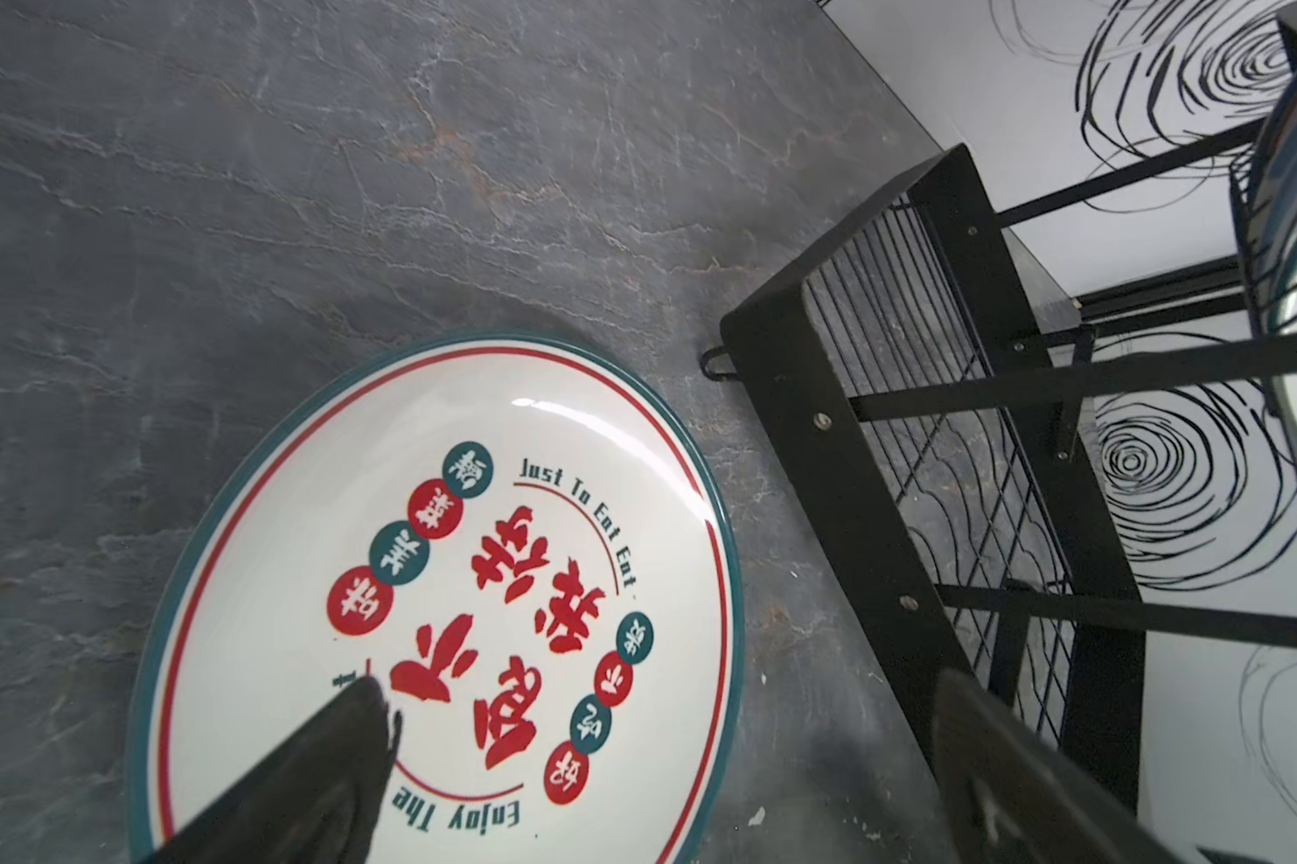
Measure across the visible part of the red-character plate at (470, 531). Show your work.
True size ≈ 20.2 cm
Edges: (165, 593), (741, 625)
Apparent size = √((741 − 165)² + (625 − 593)²) = 577 px
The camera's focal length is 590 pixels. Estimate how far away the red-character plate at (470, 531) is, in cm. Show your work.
Distance = focal length × true size ÷ apparent size = 590 × 20.2 ÷ 577 = 20.7 cm
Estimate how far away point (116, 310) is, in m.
0.158
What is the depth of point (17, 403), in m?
0.143
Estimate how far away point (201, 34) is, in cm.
18.3
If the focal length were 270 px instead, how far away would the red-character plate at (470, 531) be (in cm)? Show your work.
Distance = focal length × true size ÷ apparent size = 270 × 20.2 ÷ 577 = 9.5 cm
